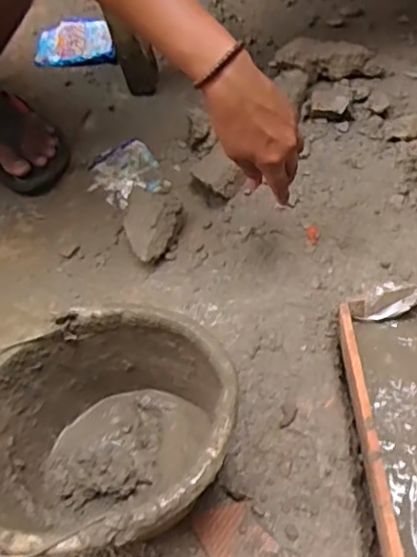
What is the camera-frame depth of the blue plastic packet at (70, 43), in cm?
103.5
